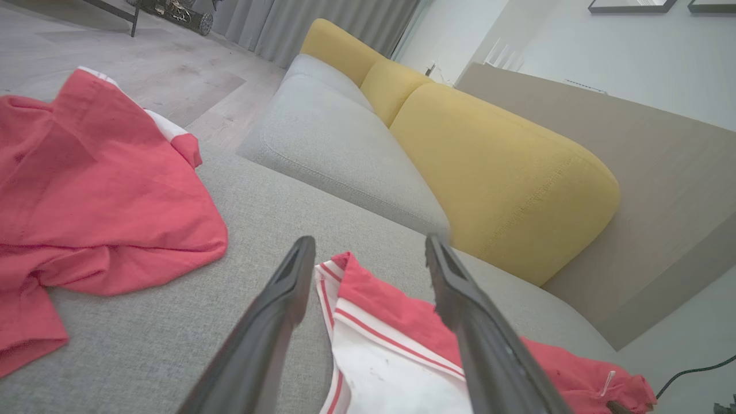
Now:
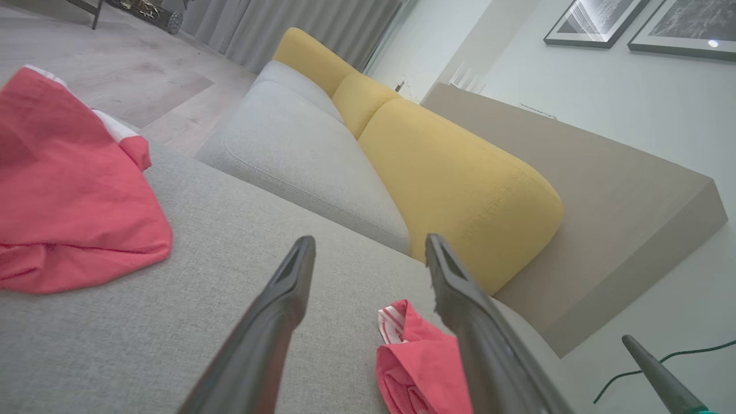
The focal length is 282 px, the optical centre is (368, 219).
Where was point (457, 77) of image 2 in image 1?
[492, 56]
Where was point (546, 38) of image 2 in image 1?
[591, 6]
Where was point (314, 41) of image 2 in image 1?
[340, 30]
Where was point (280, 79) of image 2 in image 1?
[310, 71]
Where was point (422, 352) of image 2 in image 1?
hidden
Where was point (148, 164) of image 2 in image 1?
[199, 162]
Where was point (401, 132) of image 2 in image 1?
[436, 117]
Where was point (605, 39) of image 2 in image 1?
[658, 3]
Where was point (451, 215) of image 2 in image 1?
[495, 202]
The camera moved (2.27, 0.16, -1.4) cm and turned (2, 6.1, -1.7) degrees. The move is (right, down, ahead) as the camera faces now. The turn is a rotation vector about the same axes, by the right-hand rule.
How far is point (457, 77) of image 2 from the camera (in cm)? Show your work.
Same point in image 1: (492, 56)
Lens distortion: small
With the camera's turn undone = (492, 56) rotated by (-2, -6.1, 1.7) degrees = (460, 78)
Disparity in x = 460 - 457 = 3 px, too small to triangulate
Depth by eye ~ 177.5 cm
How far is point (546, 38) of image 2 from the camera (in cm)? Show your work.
Same point in image 1: (591, 6)
Lens distortion: too large to triangulate
Depth by eye ~ 152.1 cm
